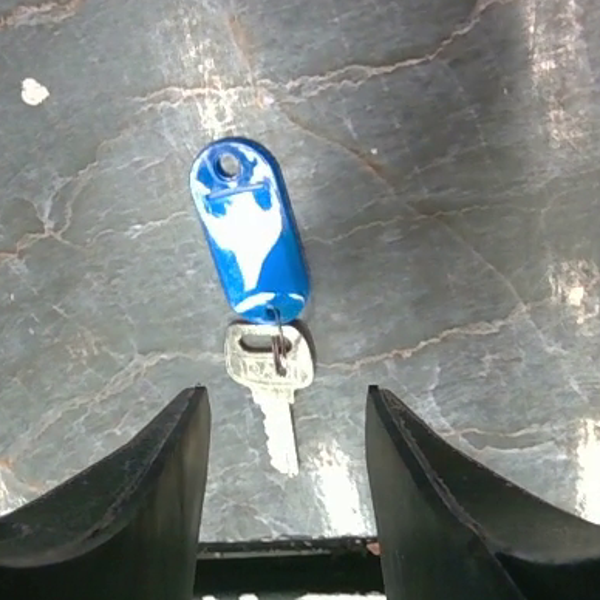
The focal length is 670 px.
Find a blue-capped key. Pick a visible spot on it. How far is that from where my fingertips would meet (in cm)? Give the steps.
Where the fingertips would meet: pixel (286, 405), depth: about 14.9 cm
Blue-capped key: pixel (237, 184), depth: about 15.9 cm
Forward = object depth - fingertip depth = 15.9 - 14.9 = 1.0 cm
Right of the fingertips: about -1.2 cm
Down from the fingertips: about -5.1 cm
Straight-line distance = sqrt(forward^2 + right^2 + down^2) = sqrt(1.0^2 + (-1.2)^2 + (-5.1)^2) = 5.3 cm
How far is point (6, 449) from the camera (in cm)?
22.4
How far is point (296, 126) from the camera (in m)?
0.15
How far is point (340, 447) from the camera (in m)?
0.20
